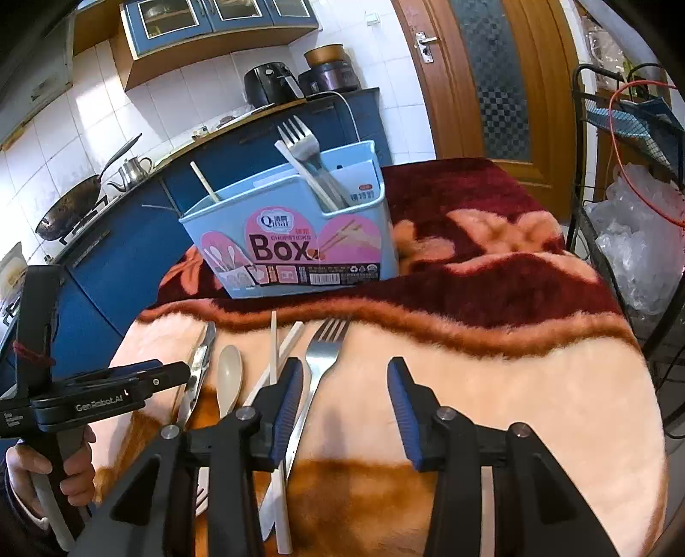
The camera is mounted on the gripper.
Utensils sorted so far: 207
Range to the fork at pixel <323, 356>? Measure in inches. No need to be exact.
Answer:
7 inches
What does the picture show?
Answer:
A gripper reaches towards cutlery and a utensil box on a fluffy blanket-covered table in a kitchen, with another hand-held gripper at the left.
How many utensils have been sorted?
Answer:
207 utensils
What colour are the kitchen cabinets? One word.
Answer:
Blue
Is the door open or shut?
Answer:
The door is shut.
